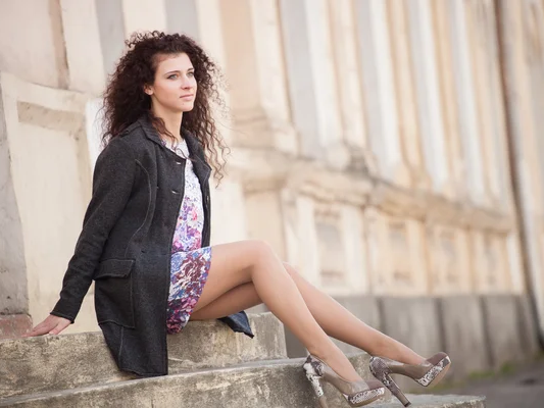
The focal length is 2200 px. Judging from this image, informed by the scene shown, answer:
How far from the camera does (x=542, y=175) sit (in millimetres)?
32470

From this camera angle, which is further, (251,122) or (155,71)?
(251,122)

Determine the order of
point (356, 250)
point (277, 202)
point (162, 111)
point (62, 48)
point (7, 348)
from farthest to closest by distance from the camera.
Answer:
point (356, 250), point (277, 202), point (62, 48), point (162, 111), point (7, 348)

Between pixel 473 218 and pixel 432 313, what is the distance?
4.11m

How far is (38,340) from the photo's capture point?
7.44m

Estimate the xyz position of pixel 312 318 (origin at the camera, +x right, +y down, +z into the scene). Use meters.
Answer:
(0.15, 0.42, 8.13)

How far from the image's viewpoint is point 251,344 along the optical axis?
29.9 ft

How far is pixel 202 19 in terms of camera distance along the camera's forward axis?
14070 mm

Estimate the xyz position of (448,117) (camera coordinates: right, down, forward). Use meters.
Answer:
(2.01, -0.98, 25.09)

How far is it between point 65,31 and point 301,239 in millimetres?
4135

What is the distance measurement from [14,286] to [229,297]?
1.59 m

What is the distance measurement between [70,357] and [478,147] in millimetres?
19461

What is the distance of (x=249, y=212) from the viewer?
1462 centimetres

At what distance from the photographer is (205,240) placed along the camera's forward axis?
28.3 feet

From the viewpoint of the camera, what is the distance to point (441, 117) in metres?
24.4

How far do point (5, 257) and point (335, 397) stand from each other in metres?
1.87

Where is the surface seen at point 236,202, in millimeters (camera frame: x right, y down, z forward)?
(-227, -10, 14009)

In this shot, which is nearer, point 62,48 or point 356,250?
point 62,48

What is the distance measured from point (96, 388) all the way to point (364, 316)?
9837 millimetres

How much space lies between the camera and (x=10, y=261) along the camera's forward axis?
9.72 meters

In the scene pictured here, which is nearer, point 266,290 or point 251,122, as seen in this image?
point 266,290

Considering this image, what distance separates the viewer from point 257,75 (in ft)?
49.2

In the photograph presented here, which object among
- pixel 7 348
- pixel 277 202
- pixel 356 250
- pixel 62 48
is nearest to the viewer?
pixel 7 348
